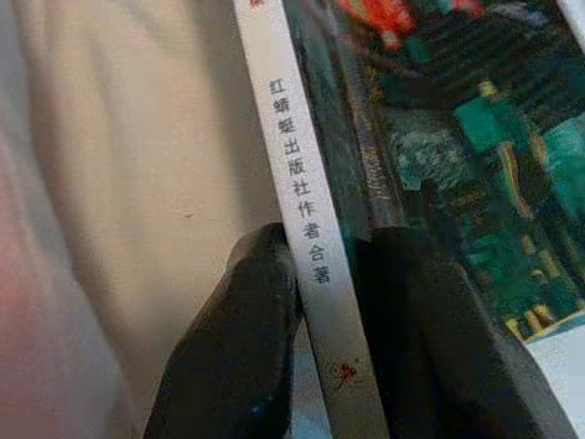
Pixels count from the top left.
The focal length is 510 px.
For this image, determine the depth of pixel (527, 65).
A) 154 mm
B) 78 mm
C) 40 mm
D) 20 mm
A)
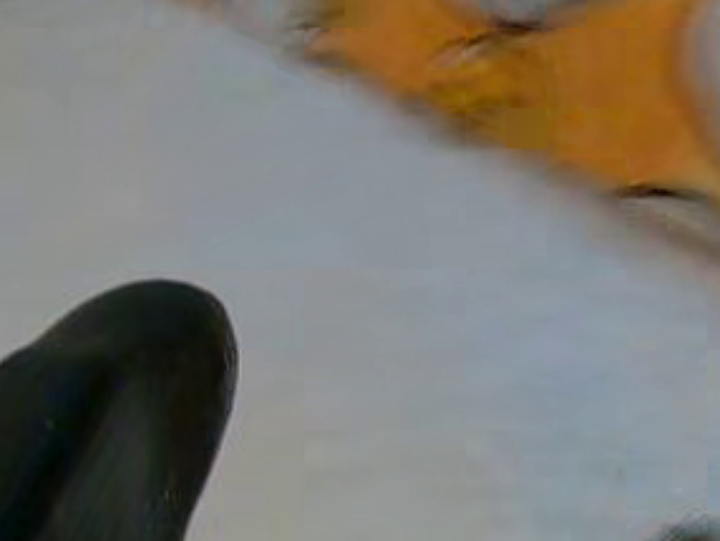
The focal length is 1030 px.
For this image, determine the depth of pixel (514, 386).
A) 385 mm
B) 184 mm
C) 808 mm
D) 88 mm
A)
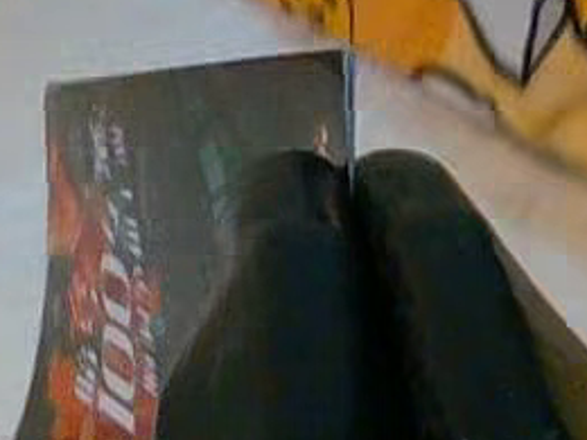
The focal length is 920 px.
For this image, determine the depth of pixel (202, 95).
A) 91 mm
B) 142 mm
B)
